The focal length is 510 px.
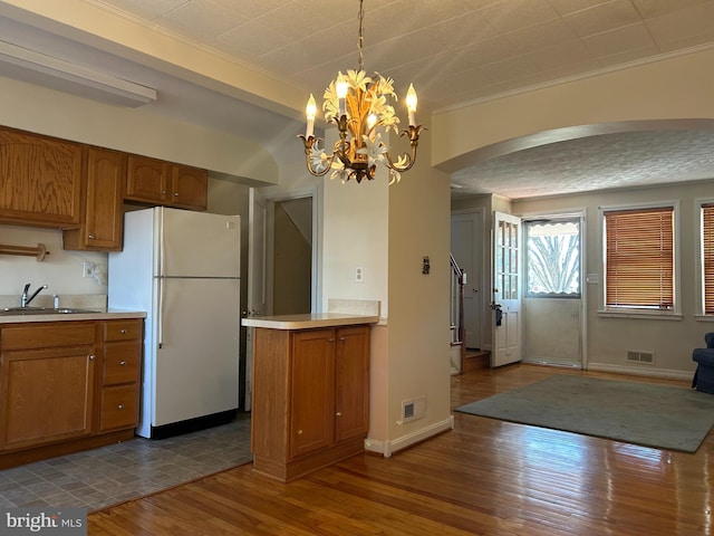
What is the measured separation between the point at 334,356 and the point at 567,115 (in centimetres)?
214

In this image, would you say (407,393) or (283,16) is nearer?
(283,16)

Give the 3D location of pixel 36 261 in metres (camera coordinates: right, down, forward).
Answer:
(-2.33, -0.04, 3.73)

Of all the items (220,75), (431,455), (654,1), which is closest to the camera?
(654,1)

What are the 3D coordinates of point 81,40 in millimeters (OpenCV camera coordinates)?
(-1321, -1090, 2465)

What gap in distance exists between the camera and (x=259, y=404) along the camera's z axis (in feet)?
10.1

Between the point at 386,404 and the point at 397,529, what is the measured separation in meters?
1.15

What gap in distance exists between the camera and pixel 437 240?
159 inches

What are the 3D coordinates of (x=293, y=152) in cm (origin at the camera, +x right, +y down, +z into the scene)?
(-59, -109, 483)

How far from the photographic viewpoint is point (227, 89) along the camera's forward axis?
121 inches

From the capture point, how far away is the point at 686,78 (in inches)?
114

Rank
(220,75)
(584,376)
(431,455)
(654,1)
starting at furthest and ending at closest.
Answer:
1. (584,376)
2. (431,455)
3. (220,75)
4. (654,1)

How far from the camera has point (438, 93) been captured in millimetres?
3527

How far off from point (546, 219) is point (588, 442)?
4.64m

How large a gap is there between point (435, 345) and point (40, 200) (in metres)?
2.99

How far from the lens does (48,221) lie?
3.53m

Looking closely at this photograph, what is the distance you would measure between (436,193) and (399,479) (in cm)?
211

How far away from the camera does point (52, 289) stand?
381cm

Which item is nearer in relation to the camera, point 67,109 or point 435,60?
point 435,60

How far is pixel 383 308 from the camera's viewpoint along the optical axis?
3.53 meters

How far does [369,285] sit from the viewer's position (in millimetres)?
3600

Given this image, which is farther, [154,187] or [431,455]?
[154,187]

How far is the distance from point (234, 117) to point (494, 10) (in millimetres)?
2407
